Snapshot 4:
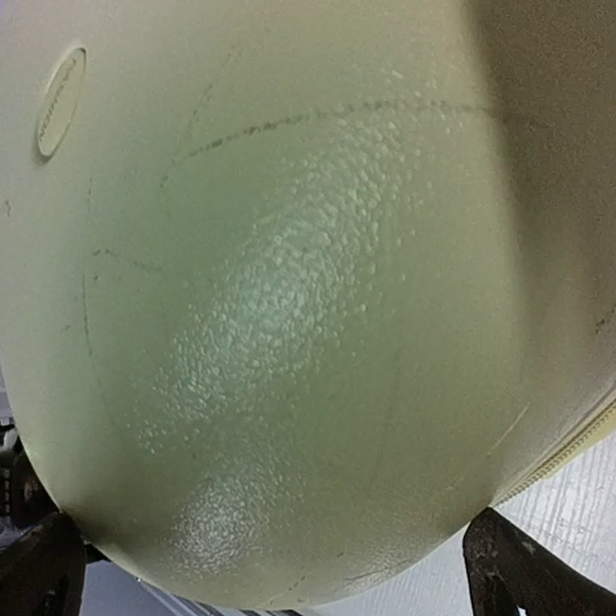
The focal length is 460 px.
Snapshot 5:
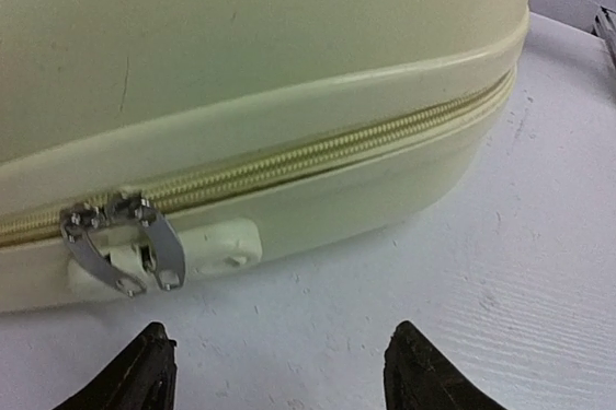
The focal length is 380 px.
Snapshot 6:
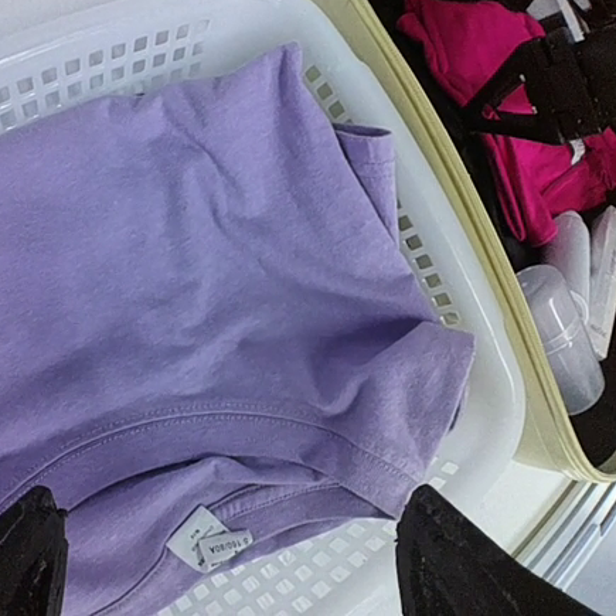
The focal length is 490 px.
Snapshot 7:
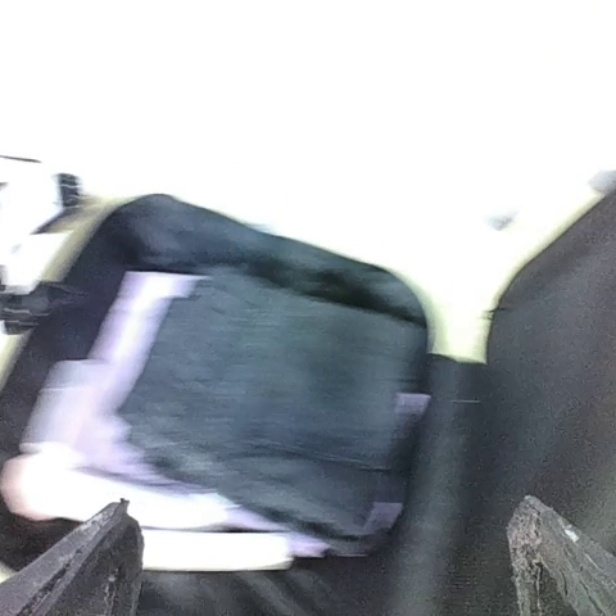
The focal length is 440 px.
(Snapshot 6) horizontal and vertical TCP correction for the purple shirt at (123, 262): Left: 0.046 m, then up: 0.006 m.
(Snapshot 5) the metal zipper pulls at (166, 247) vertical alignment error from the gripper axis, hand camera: Up: 0.009 m.
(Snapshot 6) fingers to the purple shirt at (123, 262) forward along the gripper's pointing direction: 0.117 m.
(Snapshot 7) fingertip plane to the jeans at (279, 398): 0.243 m.
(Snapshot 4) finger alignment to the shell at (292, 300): Right: 0.002 m, then up: 0.062 m.
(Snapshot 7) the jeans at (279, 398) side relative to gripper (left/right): Left.
